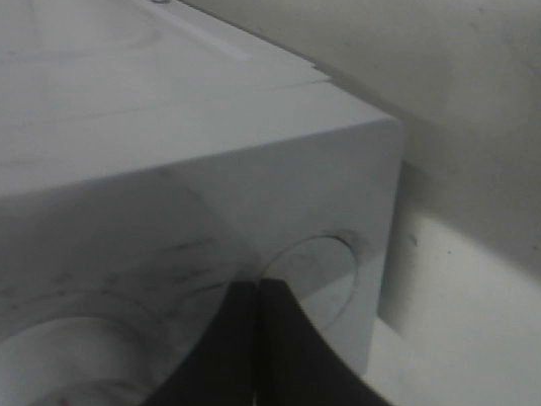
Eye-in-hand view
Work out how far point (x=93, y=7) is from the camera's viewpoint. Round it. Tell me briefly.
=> I'd estimate 21 centimetres.
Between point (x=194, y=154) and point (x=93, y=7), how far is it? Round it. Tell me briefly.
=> Roughly 15 centimetres in a straight line.
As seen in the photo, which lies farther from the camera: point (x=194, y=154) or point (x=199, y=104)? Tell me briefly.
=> Point (x=199, y=104) is further away.
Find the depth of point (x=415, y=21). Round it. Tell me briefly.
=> The depth is 14 centimetres.
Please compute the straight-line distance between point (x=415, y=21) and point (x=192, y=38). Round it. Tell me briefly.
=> Approximately 8 centimetres.
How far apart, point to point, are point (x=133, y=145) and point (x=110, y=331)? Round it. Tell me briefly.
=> Around 4 centimetres.
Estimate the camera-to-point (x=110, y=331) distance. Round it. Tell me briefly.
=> Point (x=110, y=331) sits about 10 centimetres away.
